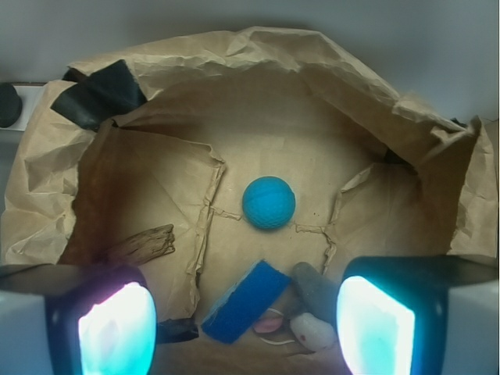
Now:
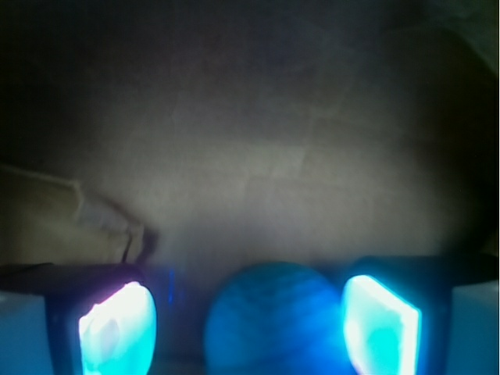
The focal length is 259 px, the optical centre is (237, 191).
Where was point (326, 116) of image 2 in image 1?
[290, 125]
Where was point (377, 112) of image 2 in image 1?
[312, 123]
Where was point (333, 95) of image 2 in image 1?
[293, 117]
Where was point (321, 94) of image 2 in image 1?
[288, 117]
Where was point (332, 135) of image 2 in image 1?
[293, 133]
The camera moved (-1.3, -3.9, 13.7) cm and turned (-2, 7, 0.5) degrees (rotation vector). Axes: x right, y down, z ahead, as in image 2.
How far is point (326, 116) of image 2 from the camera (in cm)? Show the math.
Same point in image 1: (290, 125)
Lens distortion: small
With the camera's turn undone = (290, 125) rotated by (2, -7, -0.5) degrees = (257, 116)
Shift in x = 257 - 326 = -69 px
Pixels from centre = 257 - 237 = 20 px
Depth = (focal length · move right - pixels from centre · move ahead) / shift = (259 · (-1.3) - 20 · 13.7) / (-69) = (-336.7 - 274) / (-69) = -610.7 / (-69) = 8.9 cm
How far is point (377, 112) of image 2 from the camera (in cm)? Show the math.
Same point in image 1: (312, 123)
Lens distortion: small
With the camera's turn undone = (312, 123) rotated by (2, -7, -0.5) degrees = (279, 115)
Shift in x = 279 - 377 = -98 px
Pixels from centre = 279 - 237 = 42 px
Depth = (focal length · move right - pixels from centre · move ahead) / shift = (259 · (-1.3) - 42 · 13.7) / (-98) = (-336.7 - 575.4) / (-98) = -912.1 / (-98) = 9.3 cm
